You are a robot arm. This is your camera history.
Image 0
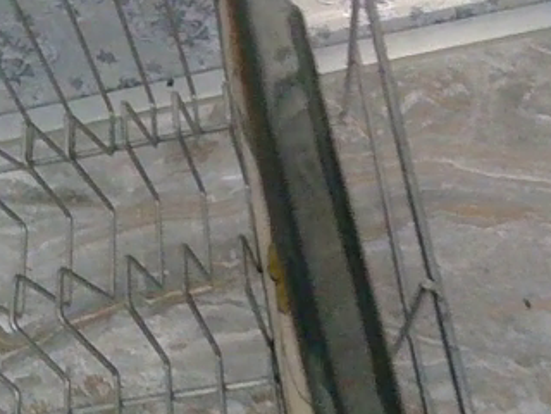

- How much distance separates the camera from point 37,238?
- Around 40.9 centimetres
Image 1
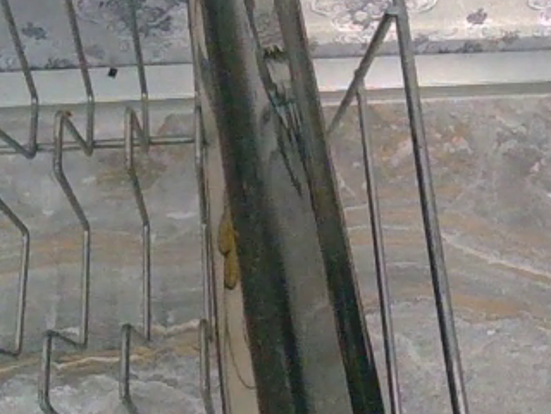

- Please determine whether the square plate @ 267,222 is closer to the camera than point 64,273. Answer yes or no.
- Yes
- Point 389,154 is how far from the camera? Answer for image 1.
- Around 34.5 centimetres
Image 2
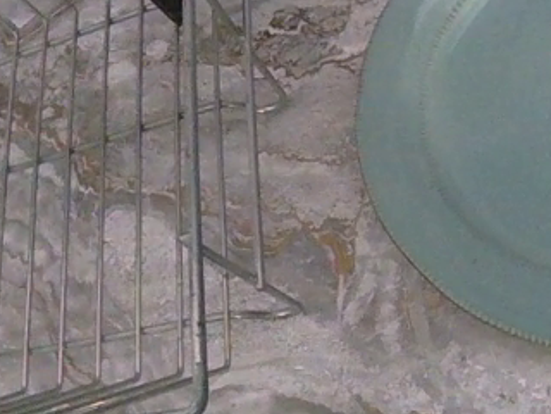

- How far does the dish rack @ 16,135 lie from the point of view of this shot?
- Around 46.6 centimetres
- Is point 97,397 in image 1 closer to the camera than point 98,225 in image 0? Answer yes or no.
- Yes
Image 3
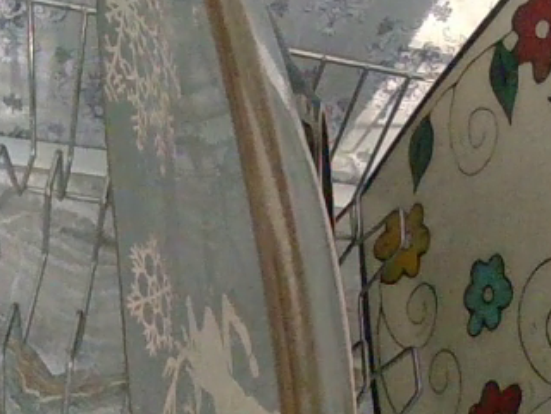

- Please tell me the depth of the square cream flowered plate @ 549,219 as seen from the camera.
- Around 26.3 centimetres
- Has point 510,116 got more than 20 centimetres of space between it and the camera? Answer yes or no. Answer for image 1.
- Yes
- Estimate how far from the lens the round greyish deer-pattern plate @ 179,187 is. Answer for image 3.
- Around 15.3 centimetres
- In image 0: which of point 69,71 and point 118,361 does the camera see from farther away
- Point 69,71
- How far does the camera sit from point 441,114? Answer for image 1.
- Around 35.4 centimetres
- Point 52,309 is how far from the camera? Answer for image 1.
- Around 31.4 centimetres
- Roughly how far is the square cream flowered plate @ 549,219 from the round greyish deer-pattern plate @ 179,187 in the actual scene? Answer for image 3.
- Around 17.2 centimetres
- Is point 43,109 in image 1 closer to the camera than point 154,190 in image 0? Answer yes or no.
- Yes
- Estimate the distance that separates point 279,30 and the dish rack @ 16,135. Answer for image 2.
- Around 20.3 centimetres
